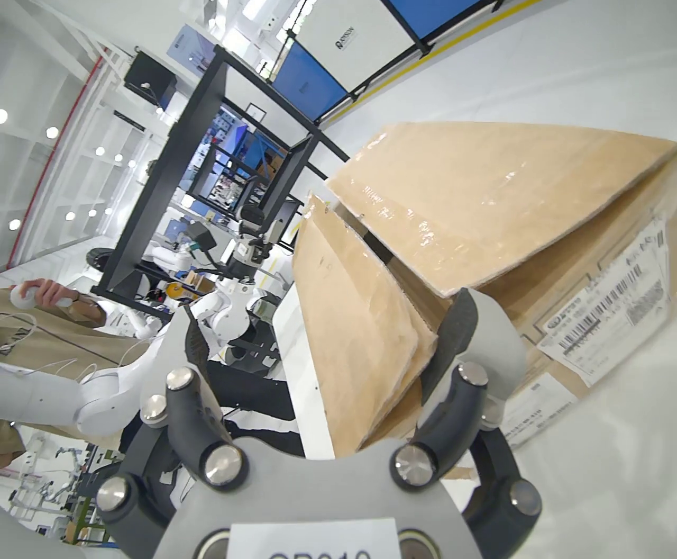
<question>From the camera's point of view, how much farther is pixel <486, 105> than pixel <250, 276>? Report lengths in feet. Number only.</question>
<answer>3</answer>
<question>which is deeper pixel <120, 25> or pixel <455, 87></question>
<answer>pixel <120, 25></answer>
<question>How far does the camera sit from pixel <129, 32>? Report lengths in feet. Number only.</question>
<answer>8</answer>
